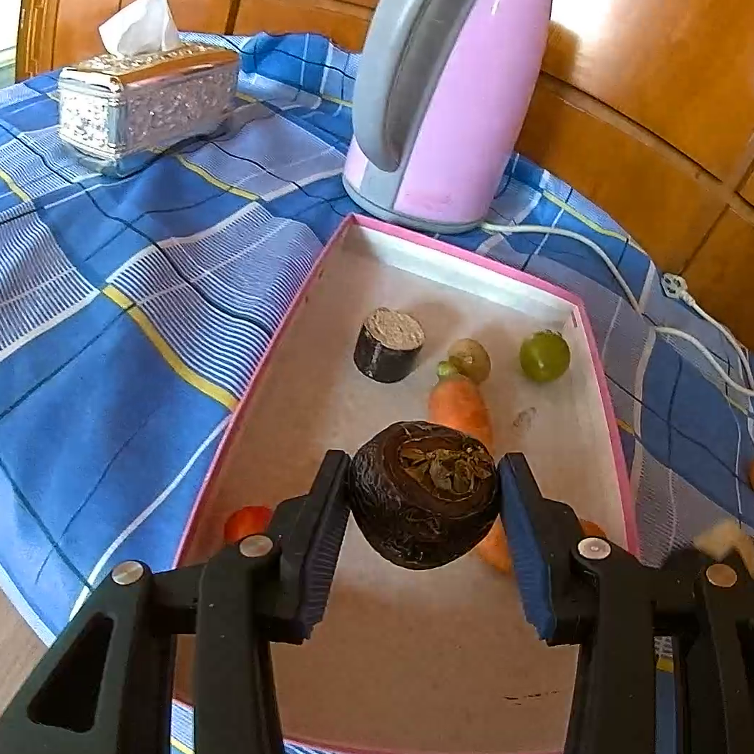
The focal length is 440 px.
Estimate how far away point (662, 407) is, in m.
0.325
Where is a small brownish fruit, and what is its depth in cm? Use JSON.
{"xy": [470, 358], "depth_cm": 24.3}
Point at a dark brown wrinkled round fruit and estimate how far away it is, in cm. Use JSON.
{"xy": [425, 493], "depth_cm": 10.2}
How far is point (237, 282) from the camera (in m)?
0.256
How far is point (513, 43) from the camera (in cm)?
26.7
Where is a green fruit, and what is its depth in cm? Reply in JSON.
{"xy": [545, 355], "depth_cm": 26.3}
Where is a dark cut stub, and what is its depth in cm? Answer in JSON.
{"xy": [389, 344], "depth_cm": 22.0}
